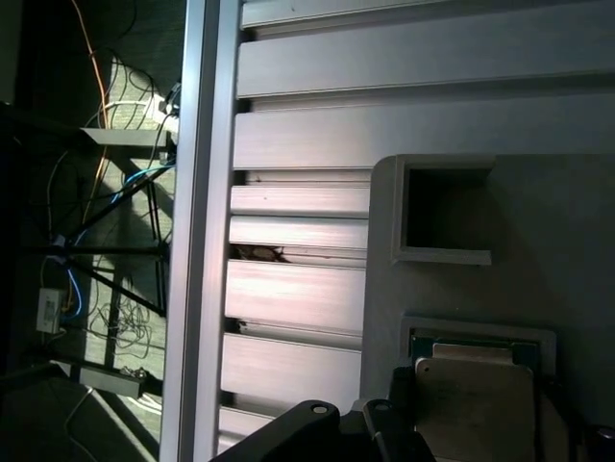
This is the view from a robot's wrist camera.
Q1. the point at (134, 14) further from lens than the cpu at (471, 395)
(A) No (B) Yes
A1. B

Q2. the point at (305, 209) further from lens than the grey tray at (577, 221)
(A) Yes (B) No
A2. A

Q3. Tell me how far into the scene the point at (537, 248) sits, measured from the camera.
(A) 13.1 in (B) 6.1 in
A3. B

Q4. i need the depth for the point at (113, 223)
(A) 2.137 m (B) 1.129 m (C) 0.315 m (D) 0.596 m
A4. B

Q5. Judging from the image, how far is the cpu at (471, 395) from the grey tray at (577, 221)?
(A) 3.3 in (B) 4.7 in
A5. A

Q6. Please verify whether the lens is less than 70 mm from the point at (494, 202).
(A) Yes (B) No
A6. B

